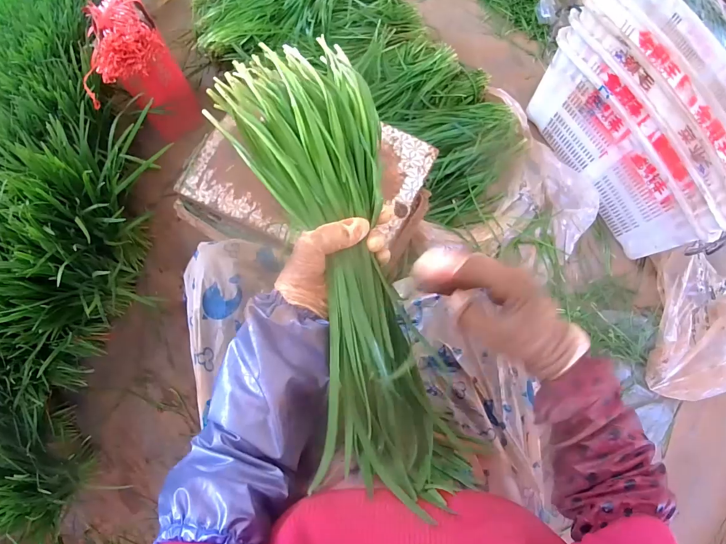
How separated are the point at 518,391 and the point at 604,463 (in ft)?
0.599

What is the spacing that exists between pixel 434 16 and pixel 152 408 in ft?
5.172

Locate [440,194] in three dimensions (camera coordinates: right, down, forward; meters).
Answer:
(0.204, -0.204, 0.966)

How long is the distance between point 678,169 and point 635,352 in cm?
51.9

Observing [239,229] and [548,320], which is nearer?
[548,320]

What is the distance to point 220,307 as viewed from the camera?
0.424 m

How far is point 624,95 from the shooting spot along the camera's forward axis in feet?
2.189

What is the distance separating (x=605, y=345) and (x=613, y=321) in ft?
0.226

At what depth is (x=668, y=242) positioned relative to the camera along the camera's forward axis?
0.789m

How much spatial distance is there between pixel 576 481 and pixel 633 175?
0.838 meters

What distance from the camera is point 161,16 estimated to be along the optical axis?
1115 millimetres

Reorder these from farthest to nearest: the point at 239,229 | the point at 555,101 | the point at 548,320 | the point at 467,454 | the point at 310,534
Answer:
the point at 555,101 > the point at 239,229 > the point at 467,454 > the point at 548,320 > the point at 310,534

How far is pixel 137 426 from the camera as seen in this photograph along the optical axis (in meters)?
0.800

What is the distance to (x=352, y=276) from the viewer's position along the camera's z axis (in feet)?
1.130

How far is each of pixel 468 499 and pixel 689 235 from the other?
0.950 meters

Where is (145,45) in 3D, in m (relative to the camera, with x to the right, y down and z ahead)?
(-0.433, -0.472, 0.576)

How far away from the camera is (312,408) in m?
0.346

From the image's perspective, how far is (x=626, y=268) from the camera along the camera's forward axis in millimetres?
954

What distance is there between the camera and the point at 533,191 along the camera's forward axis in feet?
3.102

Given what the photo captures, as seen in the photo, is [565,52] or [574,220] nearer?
[565,52]

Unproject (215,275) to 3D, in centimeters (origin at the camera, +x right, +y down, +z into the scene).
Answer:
(-17.9, 0.4, 43.6)

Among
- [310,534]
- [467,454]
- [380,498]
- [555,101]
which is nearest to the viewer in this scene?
[310,534]

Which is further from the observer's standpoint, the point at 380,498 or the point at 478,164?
the point at 478,164
